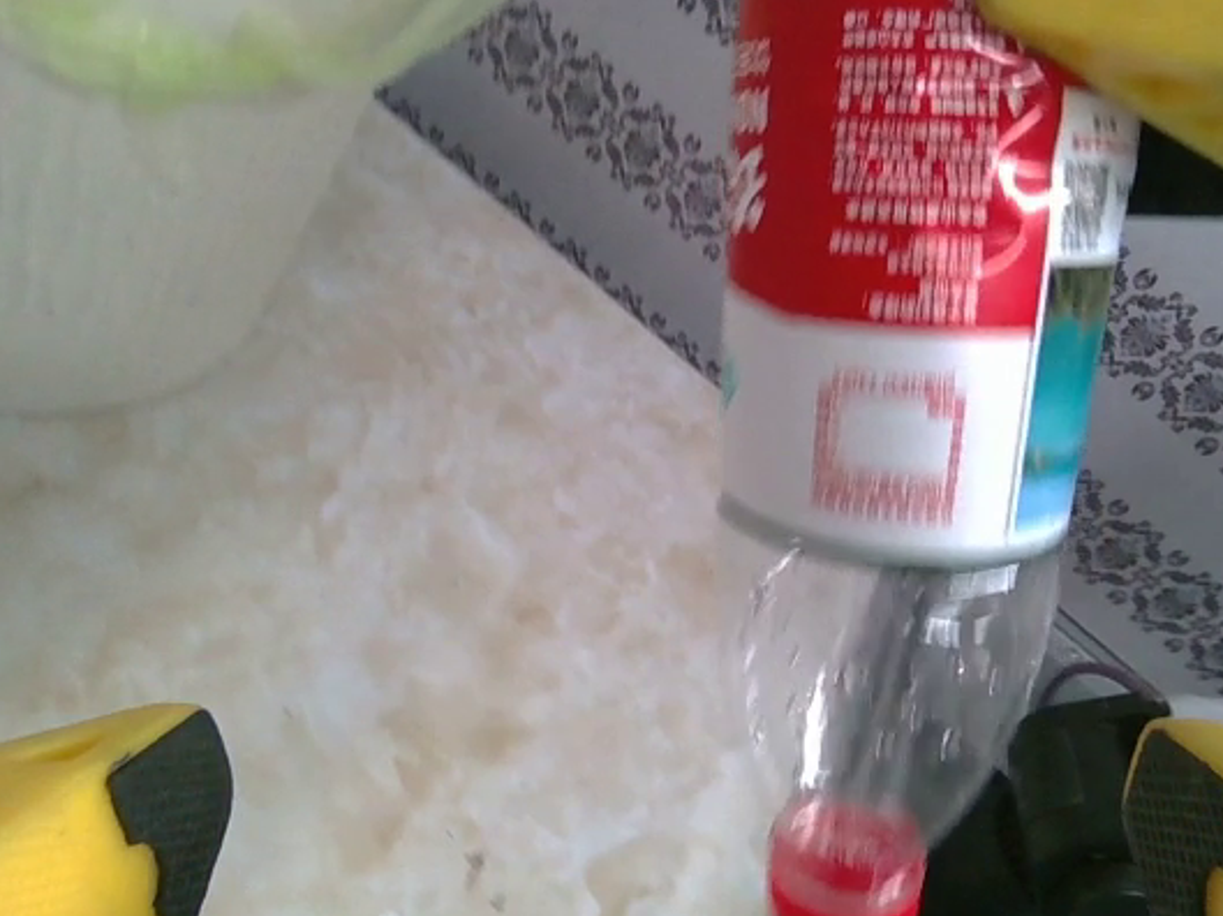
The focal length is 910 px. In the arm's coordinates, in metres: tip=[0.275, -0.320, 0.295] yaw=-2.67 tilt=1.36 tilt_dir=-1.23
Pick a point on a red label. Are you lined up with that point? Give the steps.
Red label: at (898, 128)
Going straight down, the gripper lands: below the image
Gap right in the image ≈ 0.006 m
Gap up in the image ≈ 0.076 m
Image right, in the arm's axes = (cos(yaw), sin(yaw)) = (cos(-2.67), sin(-2.67)) = (-0.891, -0.454)
Image up, in the arm's axes = (-sin(yaw), cos(yaw)) = (0.454, -0.891)
Move = gap right × image right + gap up × image up = 0.006 × (-0.891, -0.454) + 0.076 × (0.454, -0.891) = (0.029, -0.070) m
Goal = tip + move = (0.275, -0.320) + (0.029, -0.070) = (0.304, -0.390) m
Distance to move = √(0.029² + (-0.070)²) = 0.076 m
Lined up (within 0.02 m)? 0.076 ≥ 0.02, so no
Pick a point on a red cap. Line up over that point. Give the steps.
Red cap: at (847, 863)
Going straight down, the gripper lands: below the image
Gap right in the image ≈ 0.081 m
Gap up in the image ≈ 0.033 m
Image right, in the arm's axes = (cos(yaw), sin(yaw)) = (cos(-2.67), sin(-2.67)) = (-0.891, -0.454)
Image up, in the arm's axes = (-sin(yaw), cos(yaw)) = (0.454, -0.891)
Move = gap right × image right + gap up × image up = 0.081 × (-0.891, -0.454) + 0.033 × (0.454, -0.891) = (-0.057, -0.066) m
Goal = tip + move = (0.275, -0.320) + (-0.057, -0.066) = (0.218, -0.386) m
Distance to move = √((-0.057)² + (-0.066)²) = 0.087 m
Lined up to begin with (within 0.02 m)? 0.087 ≥ 0.02, so no
